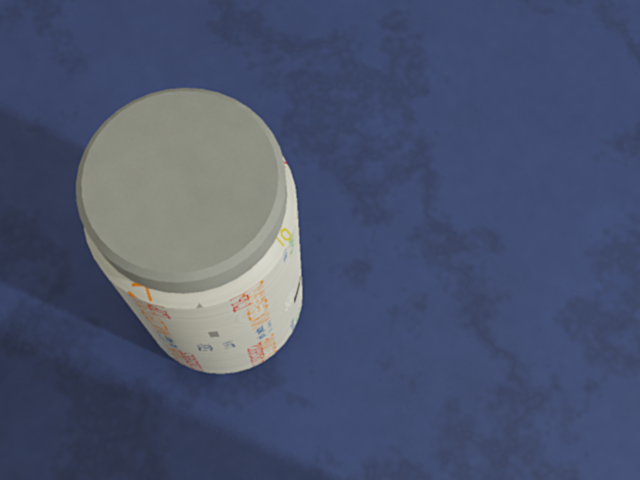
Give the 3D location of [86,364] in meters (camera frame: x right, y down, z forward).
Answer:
(-0.091, 0.048, 0.356)

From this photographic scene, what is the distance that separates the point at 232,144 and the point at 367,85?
0.514 feet

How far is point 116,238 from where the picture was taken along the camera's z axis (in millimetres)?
242

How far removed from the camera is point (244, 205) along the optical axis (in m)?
0.246

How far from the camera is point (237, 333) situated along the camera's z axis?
295mm

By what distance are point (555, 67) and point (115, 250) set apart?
235mm

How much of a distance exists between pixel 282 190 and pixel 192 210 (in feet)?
0.081

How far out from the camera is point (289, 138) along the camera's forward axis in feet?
1.272

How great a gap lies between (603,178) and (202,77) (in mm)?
175

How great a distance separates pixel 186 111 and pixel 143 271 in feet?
0.154

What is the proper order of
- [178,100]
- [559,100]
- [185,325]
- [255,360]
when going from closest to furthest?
[178,100], [185,325], [255,360], [559,100]

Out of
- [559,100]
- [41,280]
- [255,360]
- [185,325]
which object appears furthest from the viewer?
[559,100]

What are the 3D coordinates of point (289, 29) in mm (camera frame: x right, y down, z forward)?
(-13, -93, 405)

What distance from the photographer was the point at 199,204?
24.6 cm

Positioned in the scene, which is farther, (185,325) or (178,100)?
(185,325)

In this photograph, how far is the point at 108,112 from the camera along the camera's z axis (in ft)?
1.284

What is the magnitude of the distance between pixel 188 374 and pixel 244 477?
4.5cm

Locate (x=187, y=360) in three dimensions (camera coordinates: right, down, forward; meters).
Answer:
(-0.048, 0.044, 0.334)

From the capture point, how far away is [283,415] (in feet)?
1.149

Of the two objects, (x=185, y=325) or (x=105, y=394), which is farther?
(x=105, y=394)

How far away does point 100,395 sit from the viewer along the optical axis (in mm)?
352

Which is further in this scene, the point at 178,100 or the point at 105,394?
the point at 105,394

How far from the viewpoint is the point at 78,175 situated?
250mm
